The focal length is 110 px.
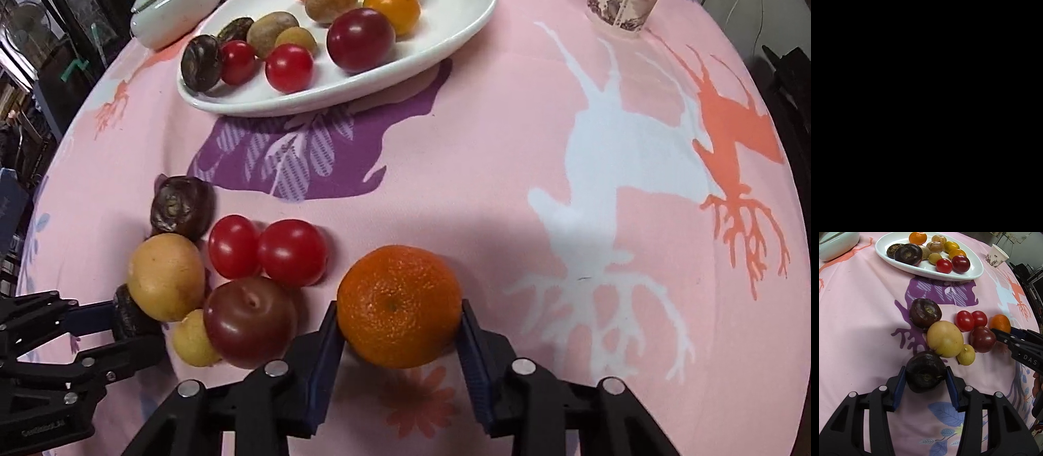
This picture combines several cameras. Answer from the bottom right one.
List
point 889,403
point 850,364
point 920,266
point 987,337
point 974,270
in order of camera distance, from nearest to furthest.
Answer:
point 889,403, point 850,364, point 987,337, point 920,266, point 974,270

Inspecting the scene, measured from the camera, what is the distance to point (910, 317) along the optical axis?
0.130m

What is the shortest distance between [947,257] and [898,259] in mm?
148

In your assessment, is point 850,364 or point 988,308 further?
point 988,308

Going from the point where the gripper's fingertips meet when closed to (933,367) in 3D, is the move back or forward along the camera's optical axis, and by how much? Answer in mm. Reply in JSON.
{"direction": "back", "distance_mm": 27}

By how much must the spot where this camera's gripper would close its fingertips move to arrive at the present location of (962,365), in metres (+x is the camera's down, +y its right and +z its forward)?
(-0.001, 0.051, 0.013)

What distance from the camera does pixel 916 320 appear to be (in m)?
0.126

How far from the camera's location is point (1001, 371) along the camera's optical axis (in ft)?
0.551

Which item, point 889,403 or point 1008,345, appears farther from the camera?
point 1008,345

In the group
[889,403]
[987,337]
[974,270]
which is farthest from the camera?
[974,270]

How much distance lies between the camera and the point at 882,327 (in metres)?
0.126

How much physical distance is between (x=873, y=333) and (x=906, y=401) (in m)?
0.095

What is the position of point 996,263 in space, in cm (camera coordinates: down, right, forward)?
(-27.2, 22.9, 23.0)

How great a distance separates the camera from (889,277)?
0.144m

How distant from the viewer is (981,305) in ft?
0.614

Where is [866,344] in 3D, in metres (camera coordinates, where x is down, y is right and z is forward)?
(0.001, -0.080, 0.116)

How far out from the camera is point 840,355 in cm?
10.0

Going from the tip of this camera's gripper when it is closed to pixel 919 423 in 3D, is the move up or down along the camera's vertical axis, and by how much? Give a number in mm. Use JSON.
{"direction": "down", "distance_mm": 75}

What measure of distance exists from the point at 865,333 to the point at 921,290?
10.7 centimetres

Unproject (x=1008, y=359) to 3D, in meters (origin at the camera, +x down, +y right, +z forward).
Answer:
(0.034, 0.163, 0.179)

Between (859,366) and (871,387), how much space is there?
0.098 feet

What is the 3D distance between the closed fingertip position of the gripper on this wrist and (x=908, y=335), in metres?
0.047

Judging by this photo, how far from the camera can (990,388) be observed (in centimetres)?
15.3

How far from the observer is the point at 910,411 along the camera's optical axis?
11.4cm

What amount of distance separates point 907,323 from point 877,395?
0.090m

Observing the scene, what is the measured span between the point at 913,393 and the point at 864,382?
65mm

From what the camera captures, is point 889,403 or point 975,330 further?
point 975,330
